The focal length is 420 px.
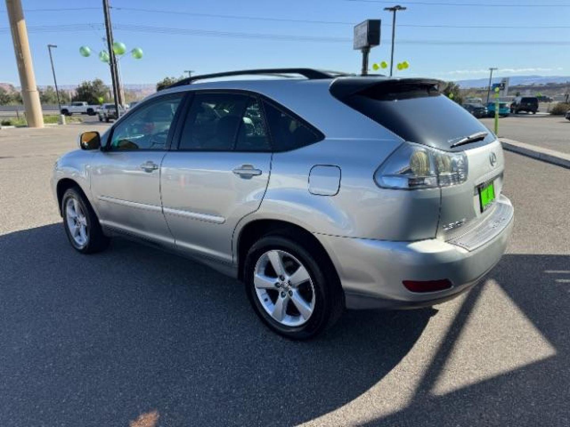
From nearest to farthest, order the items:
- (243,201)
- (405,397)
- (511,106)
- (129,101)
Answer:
1. (405,397)
2. (243,201)
3. (511,106)
4. (129,101)

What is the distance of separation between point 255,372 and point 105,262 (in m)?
2.51

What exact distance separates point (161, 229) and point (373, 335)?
1.97m

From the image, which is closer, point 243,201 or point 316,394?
point 316,394

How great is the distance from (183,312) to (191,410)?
113 cm

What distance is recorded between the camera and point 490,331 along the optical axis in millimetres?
3004

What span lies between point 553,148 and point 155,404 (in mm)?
13806

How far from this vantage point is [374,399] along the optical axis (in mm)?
2377

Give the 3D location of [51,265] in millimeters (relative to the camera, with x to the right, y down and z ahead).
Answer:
(-2386, 536, 4344)

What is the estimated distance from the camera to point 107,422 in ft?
7.34

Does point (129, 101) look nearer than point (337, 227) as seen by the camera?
No

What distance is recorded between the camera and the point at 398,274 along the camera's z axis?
7.70ft

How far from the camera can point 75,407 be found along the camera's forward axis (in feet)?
7.71

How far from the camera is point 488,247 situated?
2602 millimetres

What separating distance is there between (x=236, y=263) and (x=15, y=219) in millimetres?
4498

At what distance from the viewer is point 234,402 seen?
237 cm

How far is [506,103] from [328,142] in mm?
43852

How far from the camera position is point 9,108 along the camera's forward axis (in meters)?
61.6

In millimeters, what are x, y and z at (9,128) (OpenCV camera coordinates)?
(-18716, -5791, 28844)

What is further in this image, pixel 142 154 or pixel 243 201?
pixel 142 154

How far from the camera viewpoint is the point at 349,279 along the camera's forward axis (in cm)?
255

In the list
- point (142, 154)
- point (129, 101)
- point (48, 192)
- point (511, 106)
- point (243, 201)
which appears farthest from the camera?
point (129, 101)

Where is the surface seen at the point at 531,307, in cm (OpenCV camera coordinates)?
(192, 73, 330)
